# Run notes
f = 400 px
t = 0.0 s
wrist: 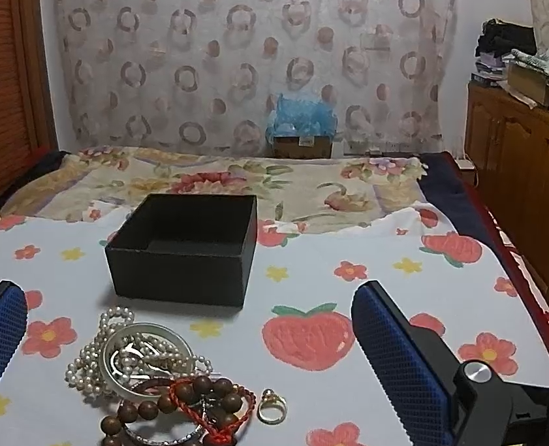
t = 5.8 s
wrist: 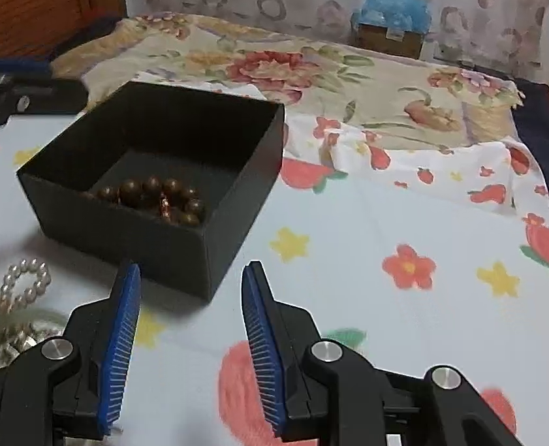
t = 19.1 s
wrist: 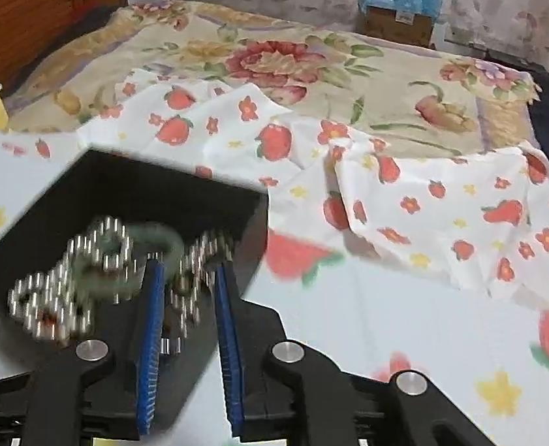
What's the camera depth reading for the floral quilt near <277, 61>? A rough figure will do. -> About 1.03 m.
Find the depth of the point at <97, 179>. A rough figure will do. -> About 0.25 m.
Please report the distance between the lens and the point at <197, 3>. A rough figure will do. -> About 1.20 m.
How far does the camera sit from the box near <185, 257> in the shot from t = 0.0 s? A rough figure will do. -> About 0.34 m.
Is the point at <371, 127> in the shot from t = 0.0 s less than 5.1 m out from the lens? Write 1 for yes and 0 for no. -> 1
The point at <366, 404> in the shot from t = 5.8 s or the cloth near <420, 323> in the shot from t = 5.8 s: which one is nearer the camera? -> The point at <366, 404> in the shot from t = 5.8 s.
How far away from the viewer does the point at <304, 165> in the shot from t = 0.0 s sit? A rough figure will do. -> About 1.47 m.
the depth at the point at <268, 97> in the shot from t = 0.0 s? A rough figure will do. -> About 2.15 m.
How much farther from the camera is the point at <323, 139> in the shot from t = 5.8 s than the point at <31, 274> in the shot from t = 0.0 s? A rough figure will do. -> 0.38 m.
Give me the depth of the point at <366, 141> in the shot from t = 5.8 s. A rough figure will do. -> About 0.74 m.
